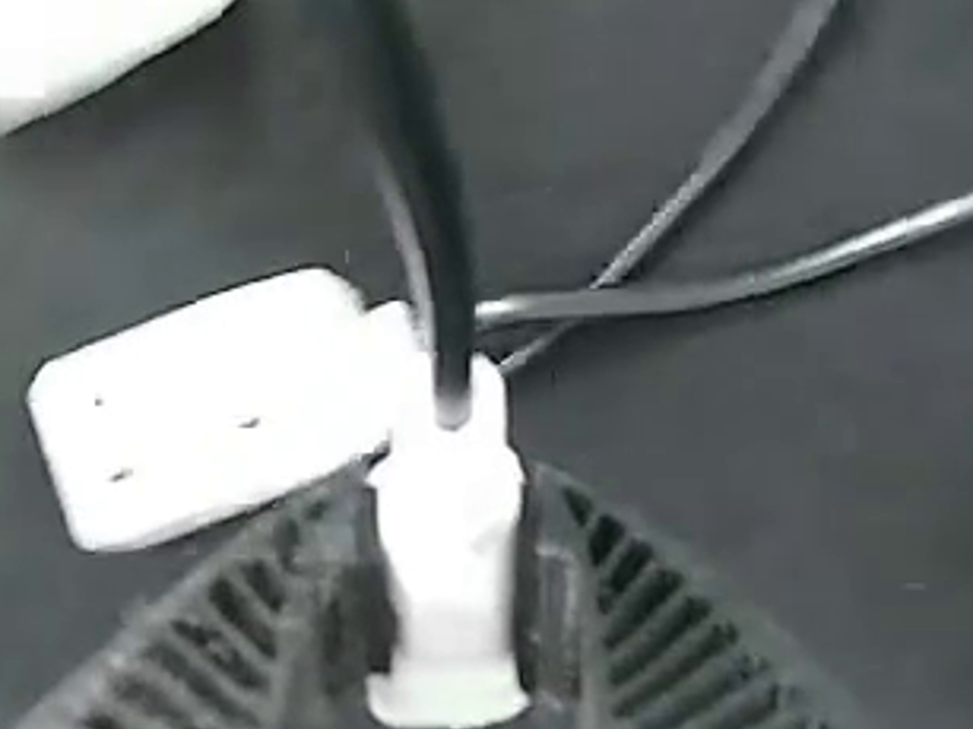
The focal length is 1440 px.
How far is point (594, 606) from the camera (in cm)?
11.3
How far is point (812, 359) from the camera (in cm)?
22.5
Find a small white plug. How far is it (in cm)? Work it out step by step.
Pixel: (448, 486)
Endpoints: (381, 545), (515, 545)
Size in the image = 515 - 381 = 134 px
True size ~ 1.2 cm
Distance = focal length * true size / size in the image = 1440 * 1.2 / 134 = 12.9 cm
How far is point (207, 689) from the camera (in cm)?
10.1
